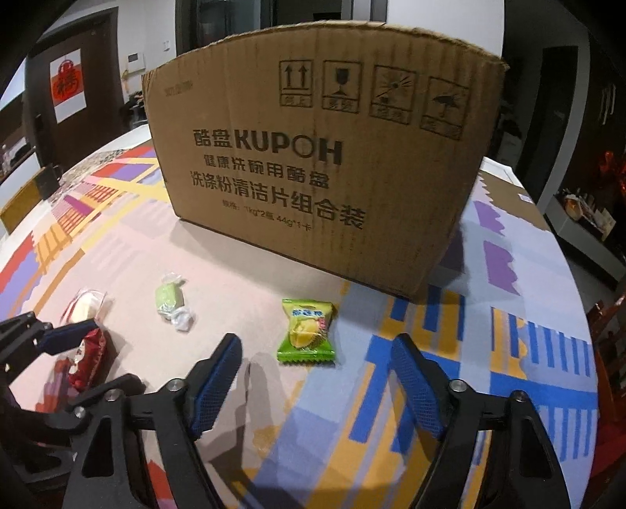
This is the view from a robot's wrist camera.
### camera to the spot at x=507, y=189 distance pls
Answer in mm.
310 mm

### Distance between the spot at x=473, y=360 and the spot at x=357, y=239 please
Answer in mm.
110 mm

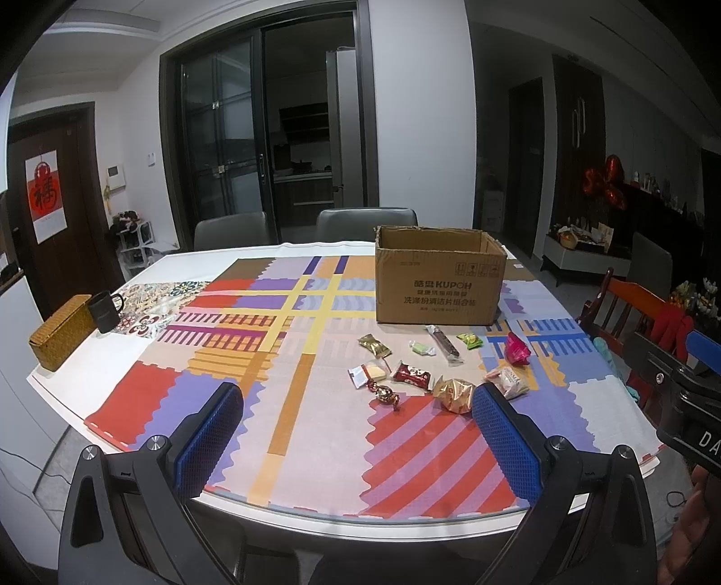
### camera to the spot at x=544, y=424 distance pls
Answer in mm.
297 mm

### Distance between the spot at x=346, y=501 and the spot at x=363, y=456 please
Answer in mm.
64 mm

